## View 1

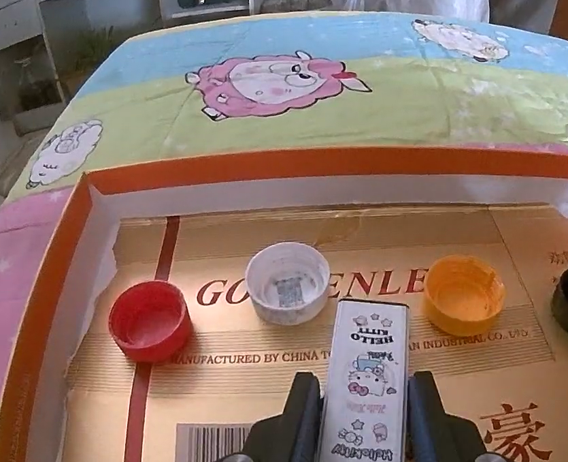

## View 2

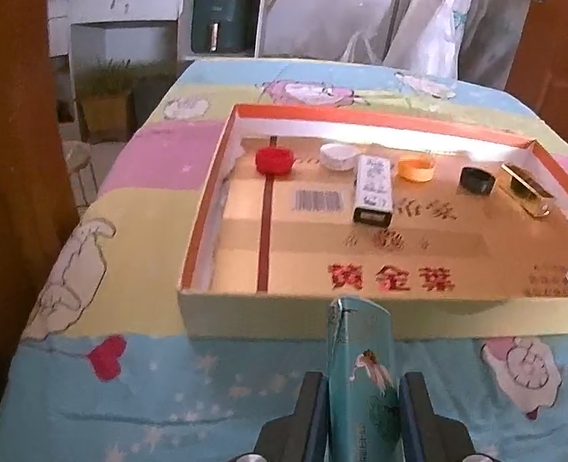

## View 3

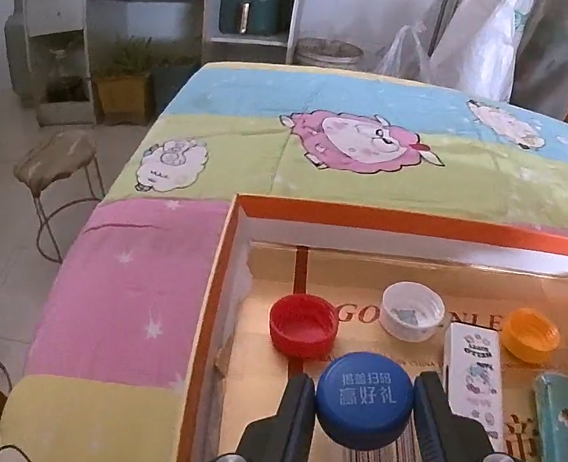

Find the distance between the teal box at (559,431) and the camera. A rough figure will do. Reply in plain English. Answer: Estimated at 5 inches.
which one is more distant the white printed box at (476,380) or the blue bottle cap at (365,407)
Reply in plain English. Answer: The white printed box, by depth.
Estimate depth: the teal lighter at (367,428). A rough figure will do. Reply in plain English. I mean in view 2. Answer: 4 inches.
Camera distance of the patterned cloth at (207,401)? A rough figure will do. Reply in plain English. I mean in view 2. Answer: Close to 7 inches.
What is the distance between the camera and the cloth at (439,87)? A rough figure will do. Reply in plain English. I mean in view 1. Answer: 11 inches from the camera.
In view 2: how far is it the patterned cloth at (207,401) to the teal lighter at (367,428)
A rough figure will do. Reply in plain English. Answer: It comes to 4 inches.
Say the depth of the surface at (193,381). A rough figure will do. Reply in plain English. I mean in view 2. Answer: It's roughly 7 inches from the lens.
